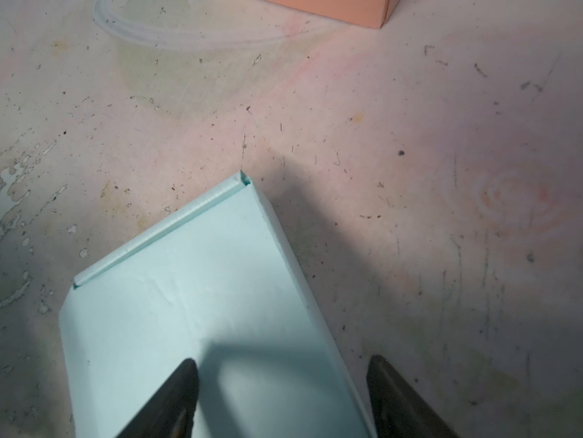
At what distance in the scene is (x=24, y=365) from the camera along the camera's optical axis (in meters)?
0.162

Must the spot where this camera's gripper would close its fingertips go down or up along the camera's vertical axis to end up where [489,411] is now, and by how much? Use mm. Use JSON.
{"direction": "down", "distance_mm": 24}

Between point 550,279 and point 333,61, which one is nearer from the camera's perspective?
point 550,279

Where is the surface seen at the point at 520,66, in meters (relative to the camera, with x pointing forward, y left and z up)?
(0.143, -0.122, 0.077)

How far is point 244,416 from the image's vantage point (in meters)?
0.088

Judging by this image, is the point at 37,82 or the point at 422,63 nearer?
the point at 422,63

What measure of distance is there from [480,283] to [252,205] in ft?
0.371

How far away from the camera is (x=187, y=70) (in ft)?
0.634

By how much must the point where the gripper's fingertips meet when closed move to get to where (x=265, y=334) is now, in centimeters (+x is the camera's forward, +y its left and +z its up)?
(0.2, 0.4, 1.2)

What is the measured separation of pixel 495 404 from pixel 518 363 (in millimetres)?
20

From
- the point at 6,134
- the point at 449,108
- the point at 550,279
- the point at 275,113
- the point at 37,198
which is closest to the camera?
the point at 550,279

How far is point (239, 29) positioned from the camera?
19.1 cm

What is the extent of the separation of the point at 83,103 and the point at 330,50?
0.212 m

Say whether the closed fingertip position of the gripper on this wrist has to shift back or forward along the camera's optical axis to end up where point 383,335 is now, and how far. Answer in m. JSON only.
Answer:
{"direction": "forward", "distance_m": 0.031}

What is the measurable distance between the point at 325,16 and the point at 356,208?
0.426 feet

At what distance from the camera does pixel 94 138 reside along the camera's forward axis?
0.198 meters

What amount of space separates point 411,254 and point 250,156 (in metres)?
0.110

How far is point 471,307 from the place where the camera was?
120mm

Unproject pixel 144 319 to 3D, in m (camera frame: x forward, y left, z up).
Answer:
(0.105, 0.065, -0.042)

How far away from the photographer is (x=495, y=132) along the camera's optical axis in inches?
5.39

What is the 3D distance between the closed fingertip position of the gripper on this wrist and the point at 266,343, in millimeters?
10

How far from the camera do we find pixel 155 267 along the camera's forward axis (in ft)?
0.360

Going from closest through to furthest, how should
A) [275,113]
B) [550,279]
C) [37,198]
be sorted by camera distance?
[550,279]
[275,113]
[37,198]

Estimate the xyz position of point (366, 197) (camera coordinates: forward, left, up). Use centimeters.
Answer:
(14.2, -4.1, 1.1)

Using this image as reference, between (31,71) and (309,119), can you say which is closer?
(309,119)

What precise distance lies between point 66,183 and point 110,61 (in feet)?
0.354

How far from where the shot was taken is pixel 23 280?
0.180m
